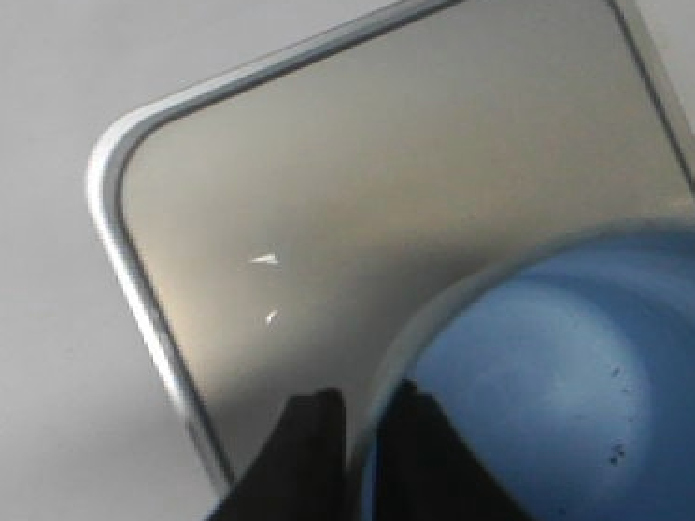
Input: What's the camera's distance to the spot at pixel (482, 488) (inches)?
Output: Estimated at 3.7 inches.
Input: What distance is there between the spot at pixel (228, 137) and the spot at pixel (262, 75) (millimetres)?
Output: The distance is about 17 millimetres.
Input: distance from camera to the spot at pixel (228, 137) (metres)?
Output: Around 0.211 metres.
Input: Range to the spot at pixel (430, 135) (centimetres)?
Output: I'd estimate 21.8 centimetres.
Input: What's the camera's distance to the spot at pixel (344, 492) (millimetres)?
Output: Depth: 106 millimetres.
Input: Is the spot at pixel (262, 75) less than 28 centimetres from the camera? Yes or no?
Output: yes
